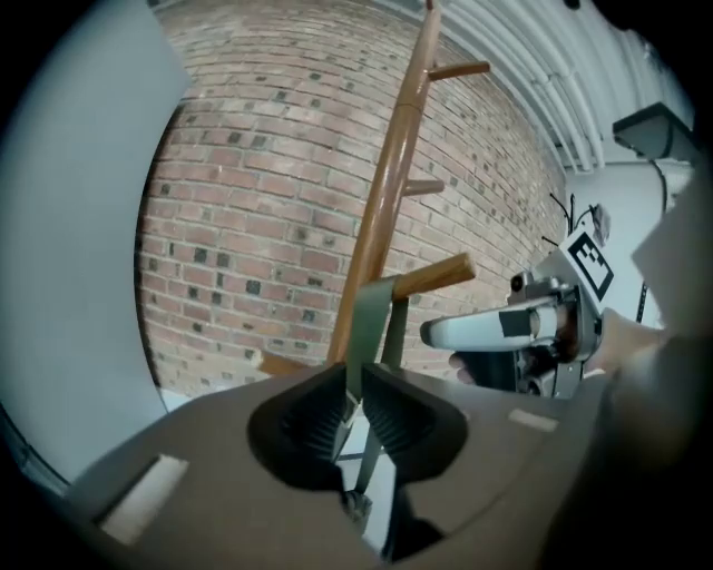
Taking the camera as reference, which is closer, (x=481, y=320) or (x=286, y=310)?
(x=481, y=320)

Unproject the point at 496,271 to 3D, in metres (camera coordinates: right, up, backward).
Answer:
(0.696, 0.061, -0.682)

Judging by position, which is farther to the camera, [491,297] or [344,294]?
[491,297]

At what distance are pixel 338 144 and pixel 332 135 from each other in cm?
3.4

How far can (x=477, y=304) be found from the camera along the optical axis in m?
0.694

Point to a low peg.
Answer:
(433,275)

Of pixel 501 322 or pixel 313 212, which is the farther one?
pixel 313 212

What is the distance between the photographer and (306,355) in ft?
1.751

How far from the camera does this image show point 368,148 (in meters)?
0.425

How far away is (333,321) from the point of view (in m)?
0.528

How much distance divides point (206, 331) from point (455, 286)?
3.022 feet

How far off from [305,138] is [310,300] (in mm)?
476

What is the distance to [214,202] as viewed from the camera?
0.358 metres

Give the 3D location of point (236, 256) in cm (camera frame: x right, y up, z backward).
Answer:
(-33.0, 7.5, -41.1)

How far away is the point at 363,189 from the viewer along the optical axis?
1.491 feet

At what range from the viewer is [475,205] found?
0.564m

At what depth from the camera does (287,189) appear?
0.405 meters

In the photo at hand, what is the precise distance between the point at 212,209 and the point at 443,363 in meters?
1.102
